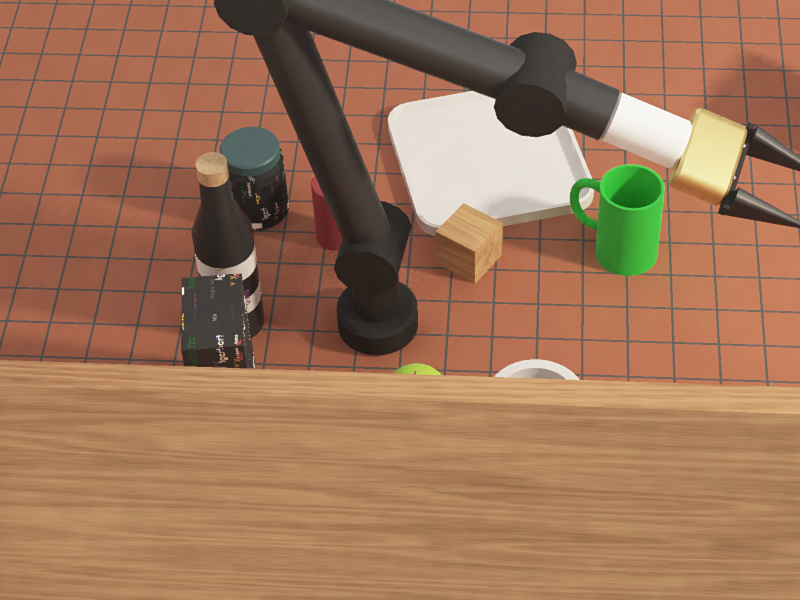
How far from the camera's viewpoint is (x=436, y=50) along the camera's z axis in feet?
5.198

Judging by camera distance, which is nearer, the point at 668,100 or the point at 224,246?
the point at 224,246

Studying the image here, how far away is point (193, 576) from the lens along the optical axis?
1.265m

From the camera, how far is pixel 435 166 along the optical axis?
2.046m

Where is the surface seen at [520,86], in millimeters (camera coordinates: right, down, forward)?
(104, -184, 1584)

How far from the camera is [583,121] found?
5.280 ft

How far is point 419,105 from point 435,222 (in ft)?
0.583

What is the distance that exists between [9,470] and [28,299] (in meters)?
0.779

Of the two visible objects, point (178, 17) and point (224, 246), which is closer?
point (224, 246)

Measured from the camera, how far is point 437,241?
1927mm

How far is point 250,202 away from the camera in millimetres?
1954

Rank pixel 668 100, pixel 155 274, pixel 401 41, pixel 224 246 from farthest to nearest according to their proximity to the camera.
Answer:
1. pixel 668 100
2. pixel 155 274
3. pixel 224 246
4. pixel 401 41

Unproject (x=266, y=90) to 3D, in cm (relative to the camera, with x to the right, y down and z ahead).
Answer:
(-15.6, -24.4, 214.1)

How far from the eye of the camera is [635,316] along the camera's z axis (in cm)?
189.8

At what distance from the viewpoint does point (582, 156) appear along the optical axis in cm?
203.2

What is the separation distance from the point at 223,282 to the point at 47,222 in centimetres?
35.2

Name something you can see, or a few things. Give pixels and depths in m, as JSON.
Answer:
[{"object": "tray", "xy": [482, 163], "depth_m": 2.046}, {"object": "cube", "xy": [469, 243], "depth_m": 1.904}]

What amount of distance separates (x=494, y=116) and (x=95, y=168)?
45.6 centimetres
